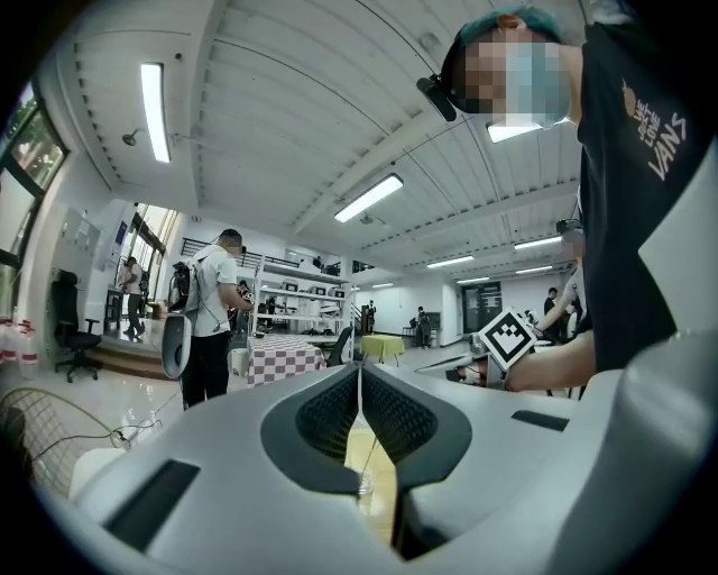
Q: Along the viewing direction, how far away is the spot at <233, 203>? In feet, please. A rough figure will do. Format: JSON
A: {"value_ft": 8}
Q: Along the viewing direction, how far away is the spot at <327, 246>? In feet, please. A rough figure will do. Format: JSON
A: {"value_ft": 14}
Q: Along the viewing direction, how far away is the spot at <255, 216>? In feet, please. A rough figure will do. Format: JSON
A: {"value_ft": 10}
Q: Along the viewing direction, how far away is the spot at <473, 243>? In feet, please. A rough figure will do. Format: JSON
A: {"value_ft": 13}
Q: Along the viewing direction, how far away is the spot at <425, 242>? In feet, please. A rough figure will do. Format: JSON
A: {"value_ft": 13}
Q: Along the viewing direction, how far away is the spot at <417, 194>? In feet, please. A rough figure will do. Format: JSON
A: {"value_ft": 8}
Q: I'd like to know the distance between the spot at <255, 216> and the spot at <376, 339>. In feet, please. A rough figure will do. Format: JSON
A: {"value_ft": 12}
Q: I'd like to know the distance between the spot at <425, 242> and the spot at <473, 243>. In feet, please. A rough figure will do. Format: JSON
A: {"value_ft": 4}
